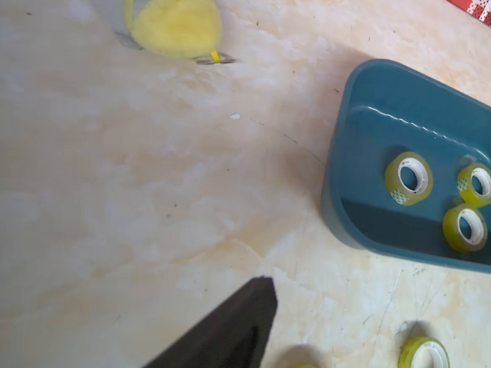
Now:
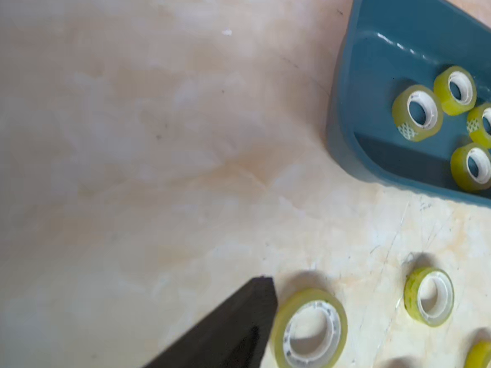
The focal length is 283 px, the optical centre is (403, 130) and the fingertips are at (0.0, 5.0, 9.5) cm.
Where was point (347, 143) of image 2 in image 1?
[337, 214]
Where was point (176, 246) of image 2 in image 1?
[175, 324]
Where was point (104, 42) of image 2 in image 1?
[128, 133]
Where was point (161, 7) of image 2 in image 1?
[180, 100]
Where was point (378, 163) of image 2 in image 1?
[366, 233]
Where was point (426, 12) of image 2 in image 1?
[412, 88]
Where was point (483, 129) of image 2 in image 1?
[472, 188]
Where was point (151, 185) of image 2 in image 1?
[157, 263]
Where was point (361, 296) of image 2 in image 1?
out of view
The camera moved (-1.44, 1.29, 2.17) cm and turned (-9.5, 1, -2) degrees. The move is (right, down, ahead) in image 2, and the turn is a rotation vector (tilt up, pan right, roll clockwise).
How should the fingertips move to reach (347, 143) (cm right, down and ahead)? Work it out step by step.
Same point in image 1: (337, 214)
Lens distortion: small, but non-square pixels can throw off triangulation
Depth by eye: about 17.0 cm
Right of the camera = (x - centre x) * depth / focal length = (347 - 403) * 17.0 / 283 = -3.4 cm
Down from the camera = (y - centre y) * depth / focal length = (143 - 130) * 17.0 / 283 = 0.8 cm
Offset = (right, down, depth) - fingertips = (-3.4, 0.8, 17.0) - (0.0, 5.0, 9.5) = (-3.4, -4.2, 7.5) cm
Would the fingertips close on that exact spot? no
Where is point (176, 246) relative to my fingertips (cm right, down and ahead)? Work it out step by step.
Same point in image 1: (175, 324)
Lens distortion: small, but non-square pixels can throw off triangulation
Depth by eye: about 16.5 cm
Right of the camera: about -13.3 cm
Down from the camera: about 6.3 cm
Offset = (right, down, depth) - fingertips = (-13.3, 6.3, 16.5) - (0.0, 5.0, 9.5) = (-13.3, 1.3, 7.0) cm
Would the fingertips close on that exact spot? no
